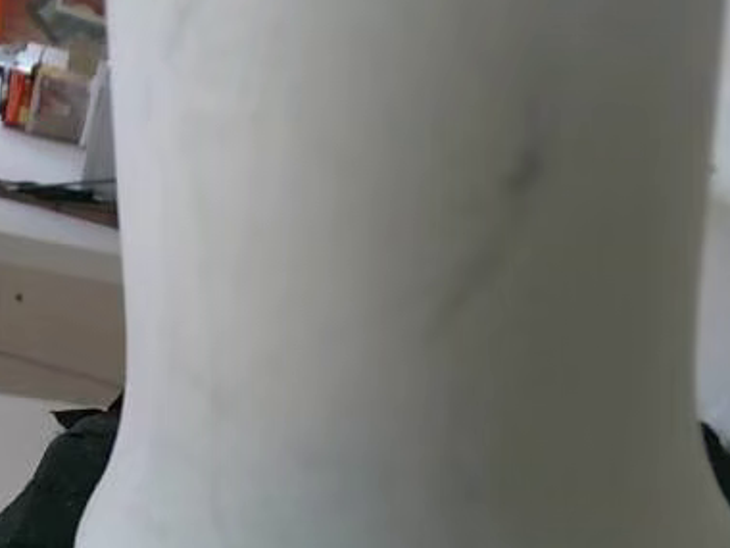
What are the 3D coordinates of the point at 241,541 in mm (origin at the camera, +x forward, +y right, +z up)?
(54, -9, -19)

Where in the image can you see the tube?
(415, 356)

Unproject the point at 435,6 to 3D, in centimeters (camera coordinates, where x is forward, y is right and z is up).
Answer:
(5.5, 0.5, 1.8)

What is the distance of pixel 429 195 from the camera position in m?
0.06

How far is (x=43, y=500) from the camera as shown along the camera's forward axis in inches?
2.68

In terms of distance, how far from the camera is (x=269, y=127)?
0.06 metres

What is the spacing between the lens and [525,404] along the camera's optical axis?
0.06 m

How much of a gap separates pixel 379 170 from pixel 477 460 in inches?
0.90

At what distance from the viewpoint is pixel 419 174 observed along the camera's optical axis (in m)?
0.06

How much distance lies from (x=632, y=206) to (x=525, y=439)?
19mm

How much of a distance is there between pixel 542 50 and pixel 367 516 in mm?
35

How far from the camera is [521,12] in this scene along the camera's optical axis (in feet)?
0.18

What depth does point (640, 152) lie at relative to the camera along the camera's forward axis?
0.201 ft

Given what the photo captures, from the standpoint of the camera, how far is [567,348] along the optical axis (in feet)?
0.20
